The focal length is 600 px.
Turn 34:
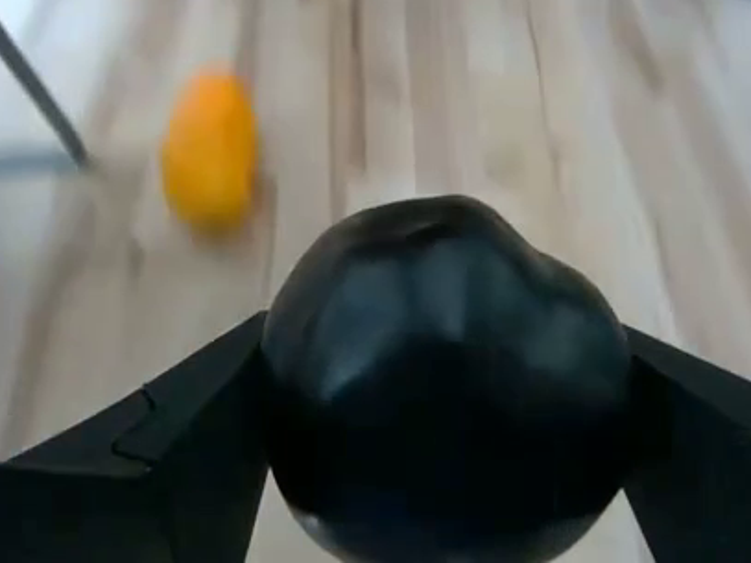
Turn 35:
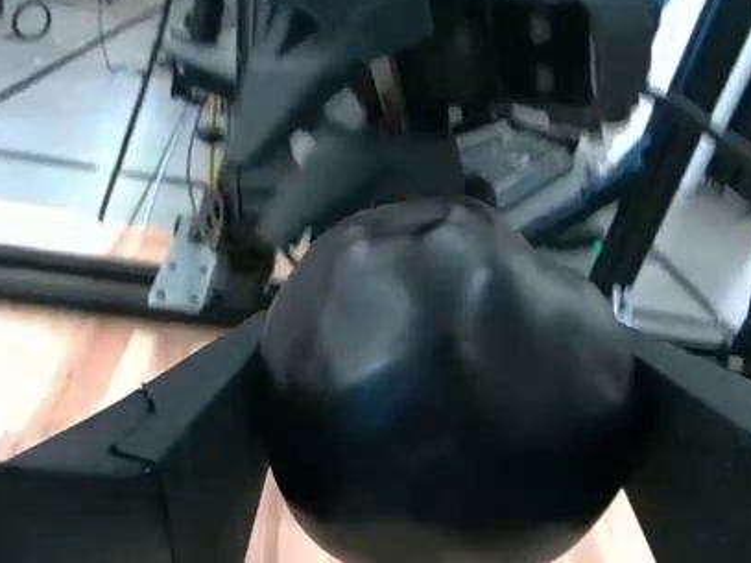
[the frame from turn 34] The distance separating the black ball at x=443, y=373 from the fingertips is 3.6 cm.
